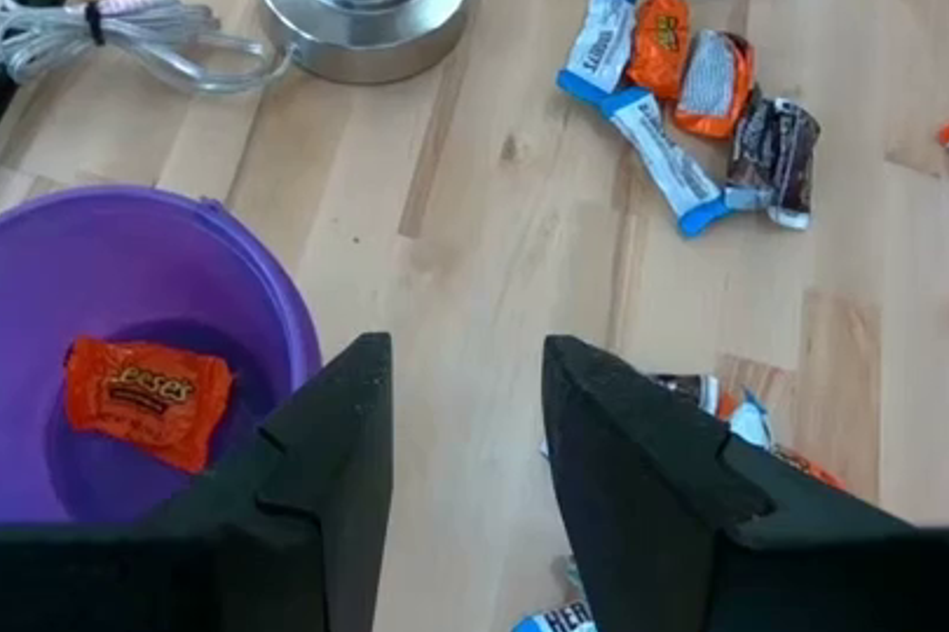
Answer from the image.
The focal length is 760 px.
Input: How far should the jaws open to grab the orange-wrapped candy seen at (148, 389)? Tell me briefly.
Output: Width-wise, the orange-wrapped candy seen at (148, 389) comes in at 0.05 metres.
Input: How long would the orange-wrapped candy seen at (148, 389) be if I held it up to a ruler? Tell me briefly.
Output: Along its longest axis, the orange-wrapped candy seen at (148, 389) measures 0.07 metres.
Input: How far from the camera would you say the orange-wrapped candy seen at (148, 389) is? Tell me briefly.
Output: The orange-wrapped candy seen at (148, 389) lies at roughly 0.35 metres from the camera.
